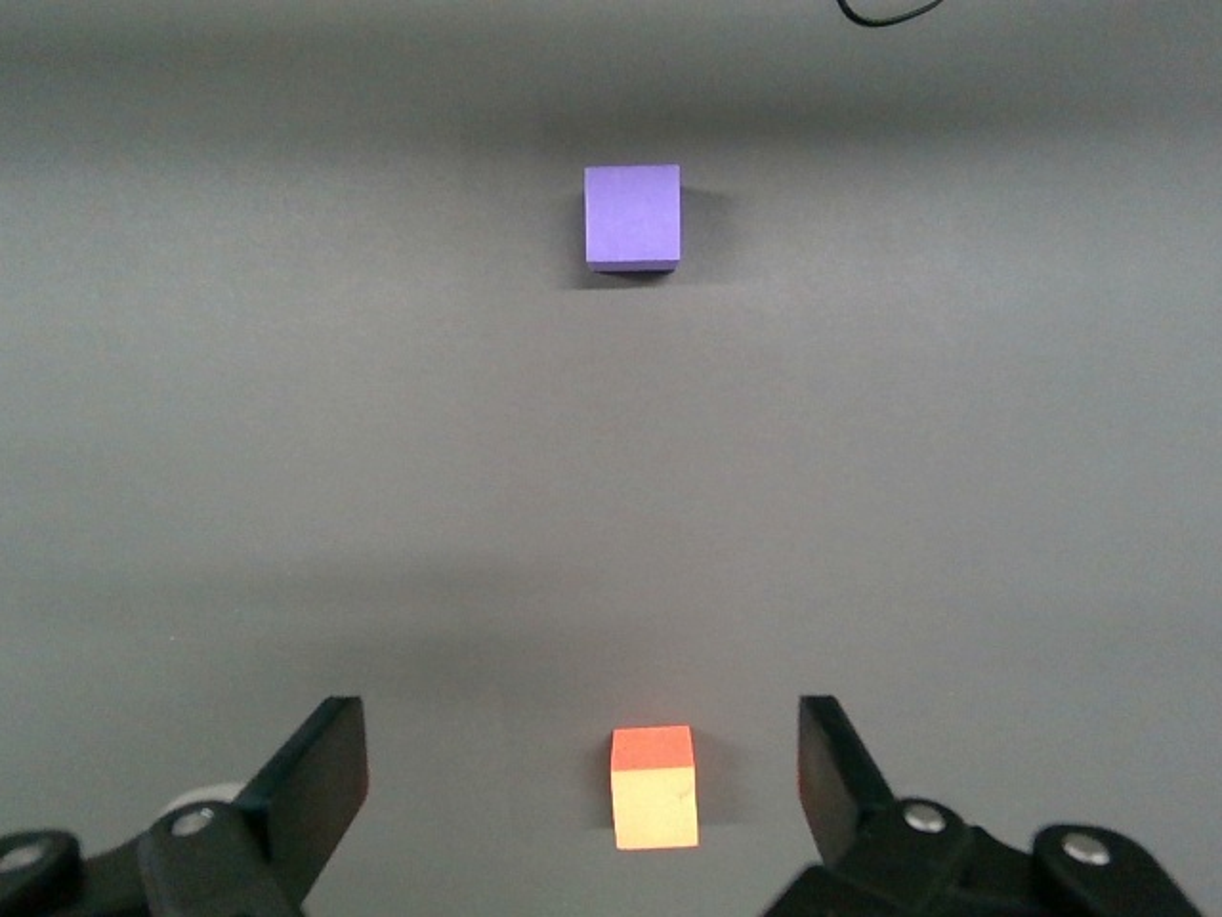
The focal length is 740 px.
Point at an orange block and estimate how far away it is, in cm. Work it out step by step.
Pixel: (652, 759)
Edge pixels: (611, 790), (693, 786)
Span in the image = √((693 − 611)² + (790 − 786)²) = 82 px
Physical span ≈ 5.9 cm
Distance = focal length × physical span / span in the image = 740 × 5.9 / 82 = 53.2 cm
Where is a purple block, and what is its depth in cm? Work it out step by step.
Pixel: (631, 199)
Edge pixels: (631, 167), (634, 270)
Span in the image = √((634 − 631)² + (270 − 167)²) = 103 px
Physical span ≈ 6.4 cm
Distance = focal length × physical span / span in the image = 740 × 6.4 / 103 = 46.0 cm
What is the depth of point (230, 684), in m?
0.590
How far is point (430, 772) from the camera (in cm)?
59.5
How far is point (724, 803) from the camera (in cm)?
59.0
